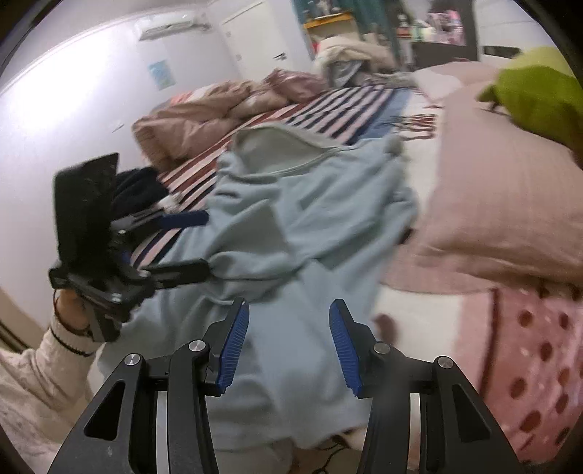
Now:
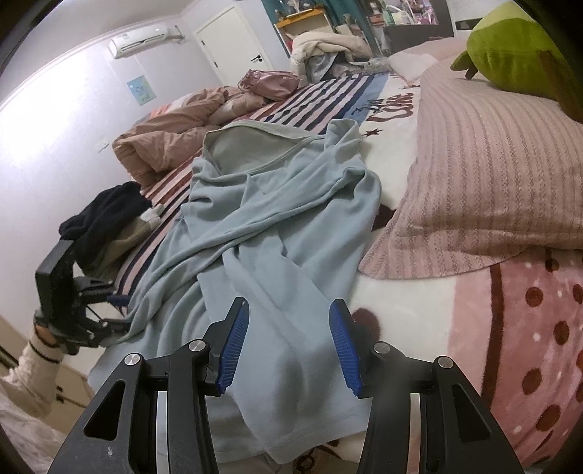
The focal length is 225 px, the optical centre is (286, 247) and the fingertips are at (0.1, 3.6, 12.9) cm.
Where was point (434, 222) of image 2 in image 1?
[450, 246]
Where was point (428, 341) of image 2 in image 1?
[437, 347]
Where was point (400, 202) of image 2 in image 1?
[421, 223]
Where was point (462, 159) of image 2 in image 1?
[479, 194]
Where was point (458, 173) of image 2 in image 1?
[475, 206]
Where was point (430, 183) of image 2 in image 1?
[449, 211]
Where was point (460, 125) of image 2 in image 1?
[480, 160]
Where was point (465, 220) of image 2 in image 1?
[476, 248]
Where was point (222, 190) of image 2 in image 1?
[250, 188]
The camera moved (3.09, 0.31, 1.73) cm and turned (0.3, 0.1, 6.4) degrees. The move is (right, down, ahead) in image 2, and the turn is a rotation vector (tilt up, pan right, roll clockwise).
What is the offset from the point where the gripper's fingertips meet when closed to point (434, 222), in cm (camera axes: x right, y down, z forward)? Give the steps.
Same point in image 1: (450, 246)
Lens distortion: too large to triangulate
Depth by eye: about 14.2 cm
Right of the camera: about 11.2 cm
Down from the camera: about -1.9 cm
From the fingertips = (right, down, depth) - fingertips = (11.2, -1.9, 14.2) - (0.1, 3.6, 12.9) = (11.1, -5.5, 1.3) cm
Would closing now pinch that exact spot? no
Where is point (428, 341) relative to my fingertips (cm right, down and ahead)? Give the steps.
Same point in image 1: (437, 347)
Lens distortion: too large to triangulate
Depth by eye: about 11.2 cm
Right of the camera: about 9.0 cm
Down from the camera: about 6.0 cm
From the fingertips = (right, down, depth) - fingertips = (9.0, 6.0, 11.2) - (0.1, 3.6, 12.9) = (8.9, 2.4, -1.7) cm
Would closing now pinch that exact spot? no
